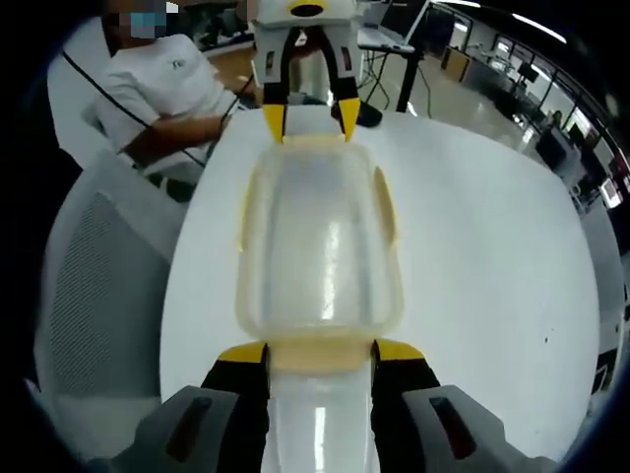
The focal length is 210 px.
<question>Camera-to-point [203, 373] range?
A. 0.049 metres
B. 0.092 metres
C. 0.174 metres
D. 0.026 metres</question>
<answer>C.</answer>
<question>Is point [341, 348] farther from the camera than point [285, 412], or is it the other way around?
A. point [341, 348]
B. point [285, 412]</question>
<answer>B.</answer>
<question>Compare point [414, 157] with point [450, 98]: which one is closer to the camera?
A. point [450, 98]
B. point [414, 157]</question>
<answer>B.</answer>
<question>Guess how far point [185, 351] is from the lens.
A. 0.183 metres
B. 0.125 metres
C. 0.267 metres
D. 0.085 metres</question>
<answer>A.</answer>
